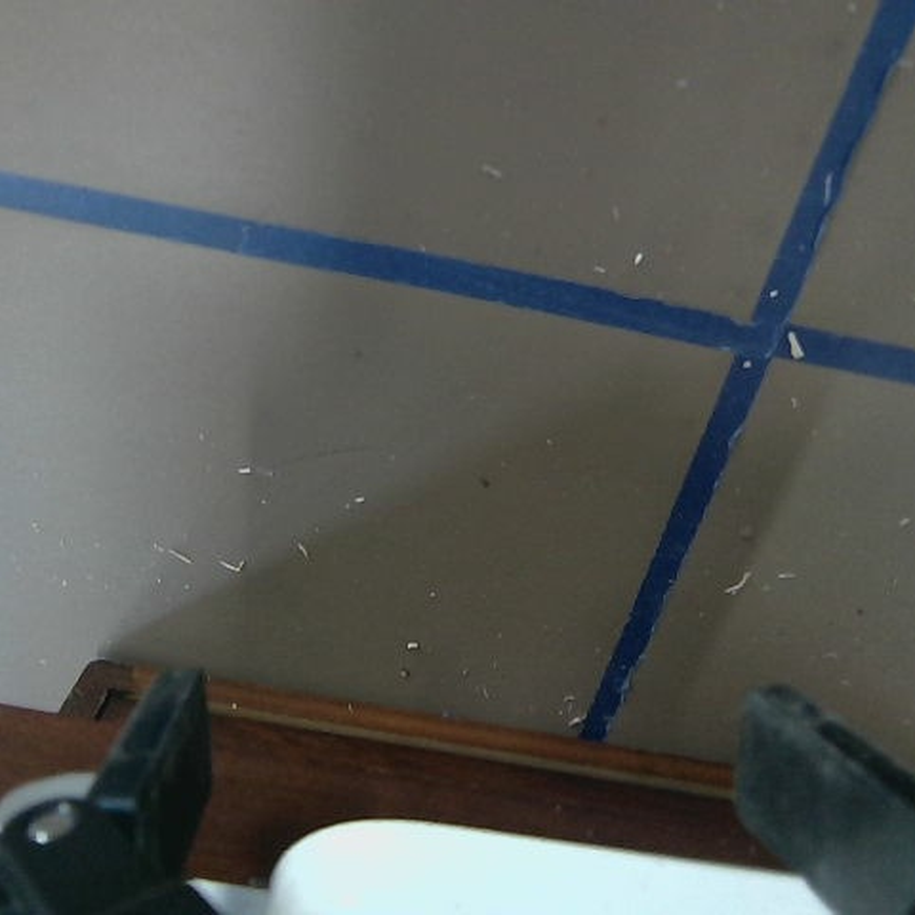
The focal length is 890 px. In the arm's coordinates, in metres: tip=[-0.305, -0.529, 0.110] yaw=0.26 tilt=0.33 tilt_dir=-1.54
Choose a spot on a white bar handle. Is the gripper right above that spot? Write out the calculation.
White bar handle: at (549, 868)
Spot straight below the gripper: (486, 395)
Gap right in the image ≈ 0.015 m
Gap up in the image ≈ -0.048 m
Image right, in the arm's axes = (cos(yaw), sin(yaw)) = (cos(0.26), sin(0.26)) = (0.966, 0.257)
Image up, in the arm's axes = (-sin(yaw), cos(yaw)) = (-0.257, 0.966)
Move = gap right × image right + gap up × image up = 0.015 × (0.966, 0.257) + (-0.048) × (-0.257, 0.966) = (0.027, -0.043) m
Target = tip + move = (-0.305, -0.529) + (0.027, -0.043) = (-0.278, -0.572) m
Length of the move = √(0.027² + (-0.043)²) = 0.051 m
Lined up (within 0.02 m)? 0.051 ≥ 0.02, so no
